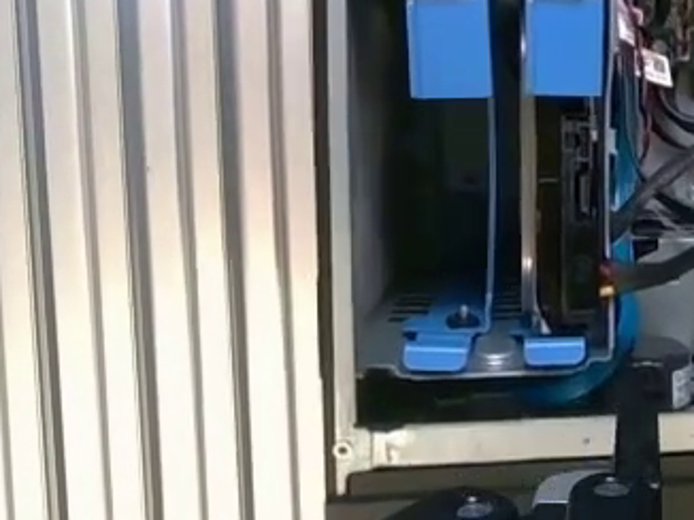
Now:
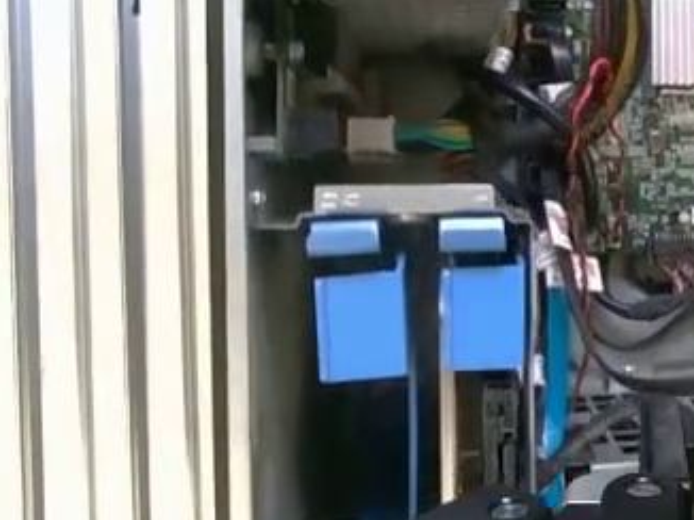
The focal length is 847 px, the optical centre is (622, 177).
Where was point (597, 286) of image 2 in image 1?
[667, 83]
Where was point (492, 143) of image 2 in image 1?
out of view
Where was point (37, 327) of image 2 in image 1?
[141, 122]
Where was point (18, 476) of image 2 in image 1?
[128, 259]
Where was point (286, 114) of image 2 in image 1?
out of view
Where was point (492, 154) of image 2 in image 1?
out of view
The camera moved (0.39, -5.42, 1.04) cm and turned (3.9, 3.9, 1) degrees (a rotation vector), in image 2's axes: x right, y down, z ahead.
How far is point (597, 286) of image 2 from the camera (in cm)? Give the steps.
Same point in image 1: (667, 83)
Lens distortion: small
Corrected for the turn = (667, 83) rotated by (-3.9, -3.9, -1) degrees = (608, 141)
Parallax in y = 141 - 286 = -145 px
Pixels from centre = 141 - 177 = -36 px
Depth = (focal length * move down - pixels from centre * move ahead) / parallax = (847 * (-5.42) - (-36) * 1.04) / (-145) = (-4590.74 - (-37.44)) / (-145) = -4553.3 / (-145) = 31.4 cm
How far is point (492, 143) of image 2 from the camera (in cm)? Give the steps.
Same point in image 1: out of view, so can't triangulate
Depth by eye ≈ 29.4 cm
